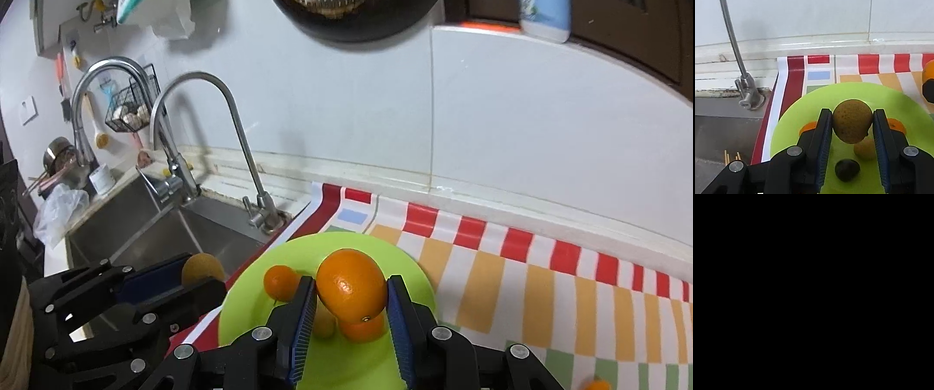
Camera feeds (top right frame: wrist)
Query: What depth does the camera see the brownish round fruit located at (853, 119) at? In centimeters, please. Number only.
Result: 11.0
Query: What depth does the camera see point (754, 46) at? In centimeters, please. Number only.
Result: 37.1
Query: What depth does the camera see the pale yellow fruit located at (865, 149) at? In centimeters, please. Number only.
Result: 22.1
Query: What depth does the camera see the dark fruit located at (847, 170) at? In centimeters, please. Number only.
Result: 20.5
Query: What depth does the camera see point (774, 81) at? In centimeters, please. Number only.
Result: 36.9
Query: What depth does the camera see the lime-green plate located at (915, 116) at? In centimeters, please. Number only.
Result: 25.3
